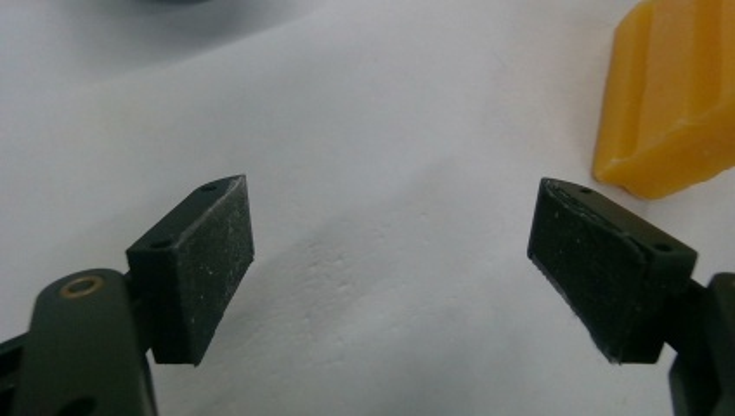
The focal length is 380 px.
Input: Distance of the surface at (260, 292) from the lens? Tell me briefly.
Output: Looks like 12.7cm.
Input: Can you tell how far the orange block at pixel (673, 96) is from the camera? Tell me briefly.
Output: Its depth is about 13.4cm.
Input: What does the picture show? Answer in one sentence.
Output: Your two black gripper fingers are open above a white surface, with an orange-yellow block at the upper right.
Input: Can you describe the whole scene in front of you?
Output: Your black gripper fingers reach in from the left and right, open with nothing between them. Below is a pale, mostly plain surface with some small dents and soft shadows. A grooved orange-yellow block is partly in view at the upper right, and a dark shape just shows at the top left edge.
